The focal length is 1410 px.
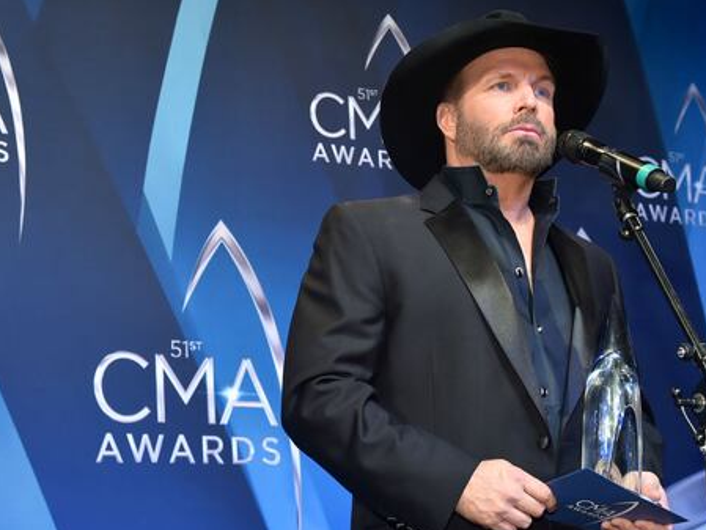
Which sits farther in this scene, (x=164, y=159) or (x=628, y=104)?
(x=628, y=104)

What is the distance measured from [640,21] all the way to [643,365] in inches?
48.1

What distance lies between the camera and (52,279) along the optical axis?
12.3 ft

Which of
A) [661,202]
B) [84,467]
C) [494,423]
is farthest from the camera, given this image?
[661,202]

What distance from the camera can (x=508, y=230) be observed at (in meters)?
2.99

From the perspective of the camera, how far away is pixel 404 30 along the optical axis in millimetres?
4518

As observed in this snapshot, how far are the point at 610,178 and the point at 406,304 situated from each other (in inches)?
18.7

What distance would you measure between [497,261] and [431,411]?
36 centimetres

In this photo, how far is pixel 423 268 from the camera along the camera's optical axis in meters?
2.88

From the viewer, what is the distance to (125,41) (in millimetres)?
4028

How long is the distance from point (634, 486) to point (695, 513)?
6.42ft

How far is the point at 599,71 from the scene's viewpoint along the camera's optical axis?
3.33m

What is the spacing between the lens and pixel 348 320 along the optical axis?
109 inches

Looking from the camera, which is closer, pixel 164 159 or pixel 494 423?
pixel 494 423

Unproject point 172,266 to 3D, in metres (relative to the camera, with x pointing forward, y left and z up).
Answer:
(3.91, 0.50, 0.00)

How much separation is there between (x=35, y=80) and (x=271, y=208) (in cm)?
77

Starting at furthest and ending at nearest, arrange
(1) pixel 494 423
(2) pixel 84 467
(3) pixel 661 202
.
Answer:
(3) pixel 661 202 > (2) pixel 84 467 > (1) pixel 494 423

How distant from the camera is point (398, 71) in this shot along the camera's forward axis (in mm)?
3228

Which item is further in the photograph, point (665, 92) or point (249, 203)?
point (665, 92)

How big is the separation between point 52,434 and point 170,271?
0.57 metres

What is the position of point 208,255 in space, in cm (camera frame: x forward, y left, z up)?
(397, 41, 3)

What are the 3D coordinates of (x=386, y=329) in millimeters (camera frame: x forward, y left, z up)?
(2849, -67, -130)

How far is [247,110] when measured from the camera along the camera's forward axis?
4159 millimetres
